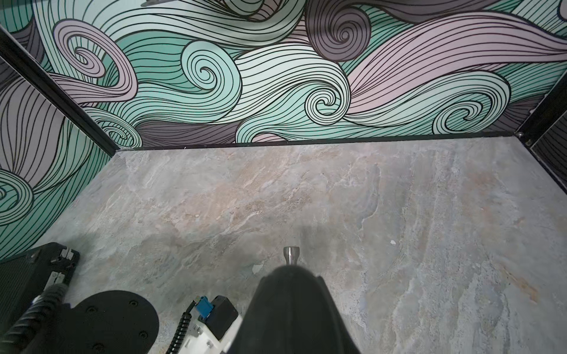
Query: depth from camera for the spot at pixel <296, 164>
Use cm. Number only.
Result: 51.1
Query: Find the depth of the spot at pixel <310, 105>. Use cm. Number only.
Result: 51.6
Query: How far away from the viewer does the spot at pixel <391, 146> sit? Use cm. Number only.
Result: 50.1
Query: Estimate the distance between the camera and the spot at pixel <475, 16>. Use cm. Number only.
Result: 35.8
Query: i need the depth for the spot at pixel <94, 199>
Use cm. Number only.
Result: 53.6
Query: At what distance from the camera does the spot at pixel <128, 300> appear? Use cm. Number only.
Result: 16.2
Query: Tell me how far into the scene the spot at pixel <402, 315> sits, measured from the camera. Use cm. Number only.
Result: 29.2
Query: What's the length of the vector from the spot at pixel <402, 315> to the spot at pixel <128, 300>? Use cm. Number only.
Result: 33.9
